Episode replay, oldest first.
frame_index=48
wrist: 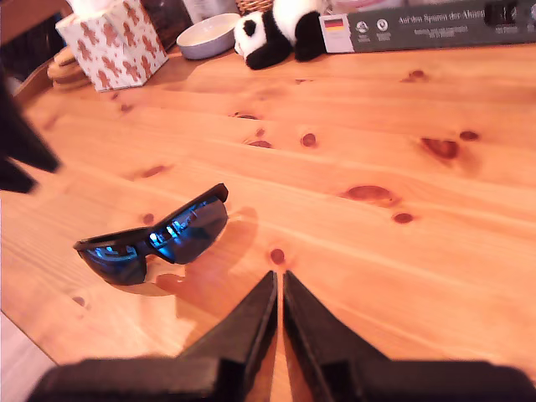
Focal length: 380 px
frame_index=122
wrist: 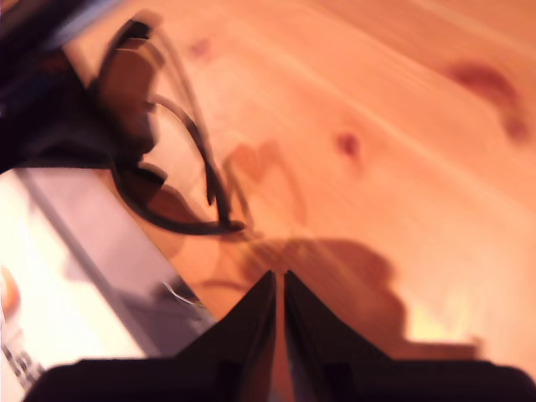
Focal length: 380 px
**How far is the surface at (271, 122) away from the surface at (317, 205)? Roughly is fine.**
3 inches

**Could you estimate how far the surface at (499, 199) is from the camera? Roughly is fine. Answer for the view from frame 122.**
9 inches

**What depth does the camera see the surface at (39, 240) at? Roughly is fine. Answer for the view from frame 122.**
12 inches

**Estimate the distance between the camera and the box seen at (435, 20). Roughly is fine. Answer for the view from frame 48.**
17 inches

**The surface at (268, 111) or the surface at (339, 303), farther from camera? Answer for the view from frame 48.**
the surface at (268, 111)

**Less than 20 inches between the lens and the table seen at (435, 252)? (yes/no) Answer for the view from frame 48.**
yes

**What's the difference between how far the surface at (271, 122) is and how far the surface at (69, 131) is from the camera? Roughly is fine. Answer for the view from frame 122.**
5 inches

